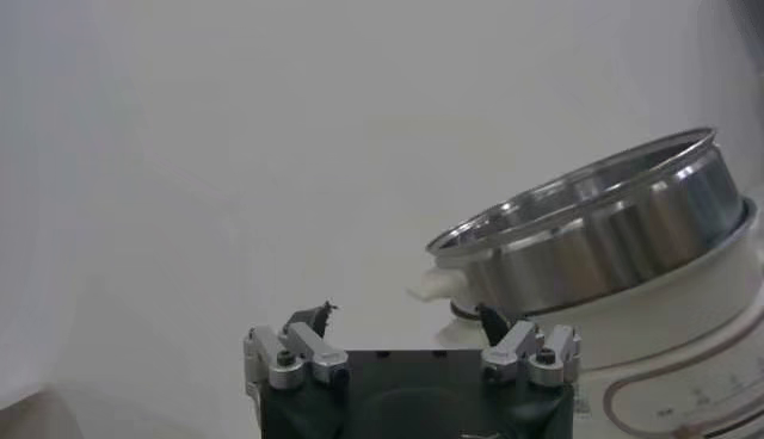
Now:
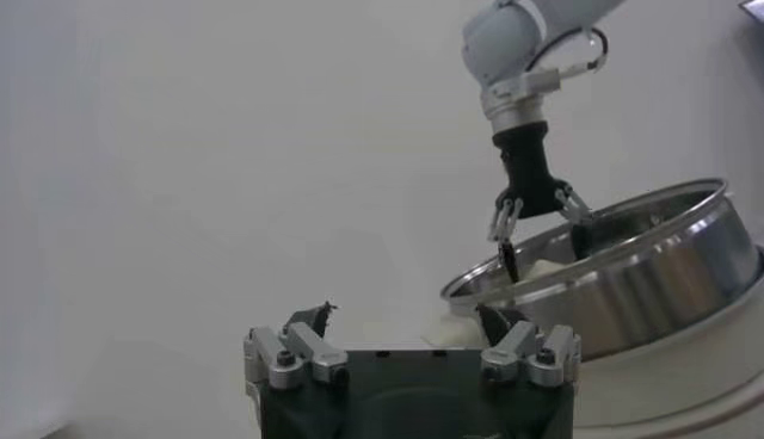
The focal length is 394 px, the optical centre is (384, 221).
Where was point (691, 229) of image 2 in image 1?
[678, 175]
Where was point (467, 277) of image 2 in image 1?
[454, 233]
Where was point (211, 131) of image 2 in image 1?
[190, 86]
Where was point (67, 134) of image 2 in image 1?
[33, 87]
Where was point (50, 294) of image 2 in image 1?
[26, 255]
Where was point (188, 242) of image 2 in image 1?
[168, 202]
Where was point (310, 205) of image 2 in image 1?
[295, 165]
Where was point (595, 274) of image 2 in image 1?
[580, 221]
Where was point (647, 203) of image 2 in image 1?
[634, 158]
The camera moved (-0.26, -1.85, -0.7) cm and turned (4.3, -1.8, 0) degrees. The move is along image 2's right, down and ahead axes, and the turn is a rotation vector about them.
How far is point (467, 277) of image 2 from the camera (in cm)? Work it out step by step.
Match in image 1: (454, 233)
Lens distortion: small
With the camera's turn undone = (454, 233) rotated by (-4.3, 1.8, 0) degrees = (467, 263)
Parallax in y = 263 − 277 = -14 px
Pixels from centre = 263 − 221 = 42 px
Depth = (focal length × move down − pixels from centre × move ahead) / parallax = (394 × (-1.85) − 42 × (-0.7)) / (-14) = (-728.9 − (-29.4)) / (-14) = -699.5 / (-14) = 50.0 cm
